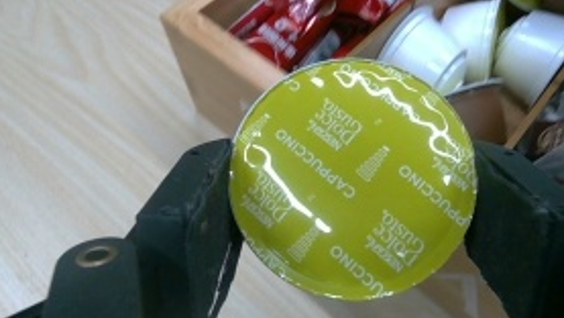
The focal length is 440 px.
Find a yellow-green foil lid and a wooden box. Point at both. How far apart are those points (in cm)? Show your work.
Yellow-green foil lid: at (353, 186), depth: about 8.6 cm
Wooden box: at (229, 74), depth: about 18.9 cm
Gap across the image: about 5.7 cm
Depth gap = 18.9 - 8.6 = 10.3 cm
Total distance = sqrt(gap across the image^2 + depth gap^2) = sqrt(5.7^2 + 10.3^2) = 11.8 cm
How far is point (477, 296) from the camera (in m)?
0.167
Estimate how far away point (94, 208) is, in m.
0.232
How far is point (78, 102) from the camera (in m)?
0.268
